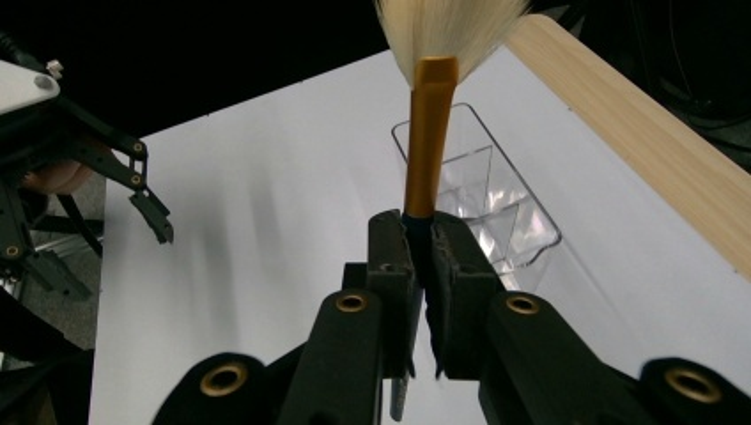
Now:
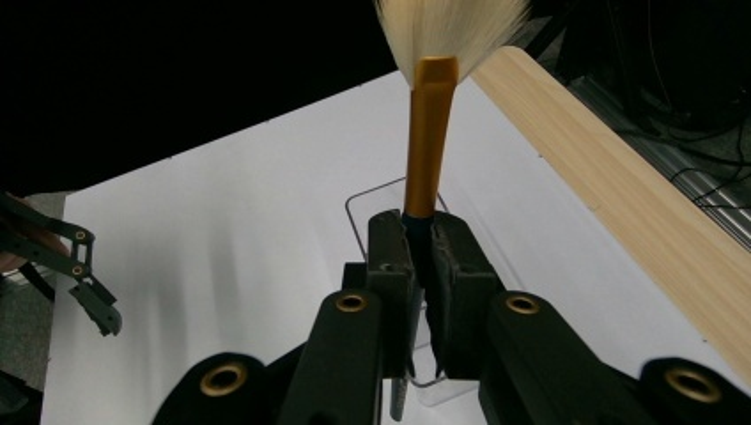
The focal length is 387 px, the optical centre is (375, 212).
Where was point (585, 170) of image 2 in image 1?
[614, 126]
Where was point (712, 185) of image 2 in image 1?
hidden
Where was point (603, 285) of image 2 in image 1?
[635, 224]
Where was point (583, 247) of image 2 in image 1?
[615, 190]
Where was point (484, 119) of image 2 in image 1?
[514, 78]
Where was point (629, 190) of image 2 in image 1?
[658, 143]
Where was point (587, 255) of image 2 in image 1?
[618, 198]
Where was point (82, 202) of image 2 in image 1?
hidden
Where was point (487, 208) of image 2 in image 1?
[520, 156]
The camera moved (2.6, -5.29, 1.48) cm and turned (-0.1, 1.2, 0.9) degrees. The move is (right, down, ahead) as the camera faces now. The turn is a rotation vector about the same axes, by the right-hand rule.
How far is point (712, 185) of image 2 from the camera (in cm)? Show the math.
Same point in image 1: hidden, so can't triangulate
Estimated depth ≈ 114.0 cm
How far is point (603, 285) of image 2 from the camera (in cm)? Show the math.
Same point in image 1: (635, 224)
Lens distortion: small
With the camera's turn undone = (635, 224) rotated by (0.1, -1.2, -0.9) degrees = (624, 219)
Parallax in y = 219 - 285 = -66 px
Pixels from centre = 219 - 212 = 7 px
Depth = (focal length × move down - pixels from centre × move ahead) / parallax = (387 × (-5.29) - 7 × 1.48) / (-66) = (-2047.23 - 10.36) / (-66) = -2057.59 / (-66) = 31.2 cm
